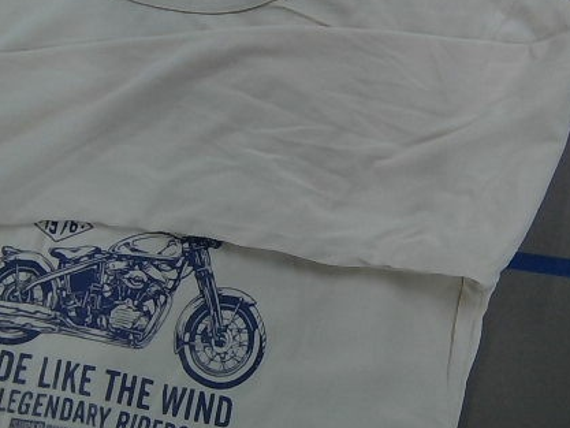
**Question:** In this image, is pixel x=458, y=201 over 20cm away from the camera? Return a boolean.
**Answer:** True

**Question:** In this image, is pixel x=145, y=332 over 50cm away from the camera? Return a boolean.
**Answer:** False

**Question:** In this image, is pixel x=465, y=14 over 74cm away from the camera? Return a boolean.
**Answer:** False

